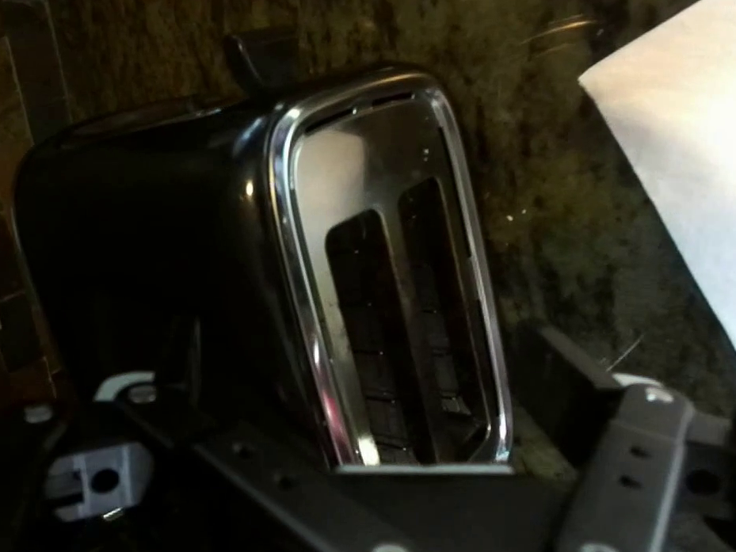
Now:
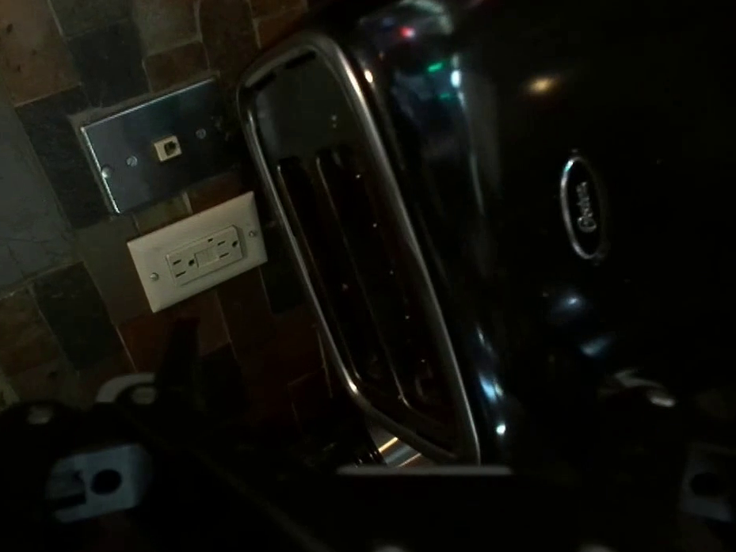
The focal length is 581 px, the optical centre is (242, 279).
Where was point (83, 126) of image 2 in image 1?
out of view
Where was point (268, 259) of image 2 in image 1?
[2, 327]
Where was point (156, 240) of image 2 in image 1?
out of view
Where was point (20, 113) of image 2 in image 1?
out of view
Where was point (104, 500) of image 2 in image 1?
on the gripper
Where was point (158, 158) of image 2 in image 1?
out of view
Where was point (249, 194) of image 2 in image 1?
out of view
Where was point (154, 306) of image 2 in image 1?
out of view
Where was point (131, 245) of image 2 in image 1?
out of view
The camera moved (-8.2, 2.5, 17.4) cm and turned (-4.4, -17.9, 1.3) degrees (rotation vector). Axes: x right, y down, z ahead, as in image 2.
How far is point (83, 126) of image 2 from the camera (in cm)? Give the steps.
Match in image 1: out of view, so can't triangulate
Depth by eye ≈ 43.3 cm
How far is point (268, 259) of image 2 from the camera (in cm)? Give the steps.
Match in image 1: (2, 327)
Lens distortion: small
Without the rotation = (2, 327) rotated by (4.4, 17.9, -1.3) degrees = (197, 283)
Shift in x = 197 − 268 = -71 px
Pixels from centre = 197 − 242 = -45 px
Depth = (focal length × move right − pixels from centre × move ahead) ÷ shift = (581 × (-8.2) − (-45) × 17.4) ÷ (-71) = (-4764.2 − (-783)) ÷ (-71) = -3981.2 ÷ (-71) = 56.1 cm
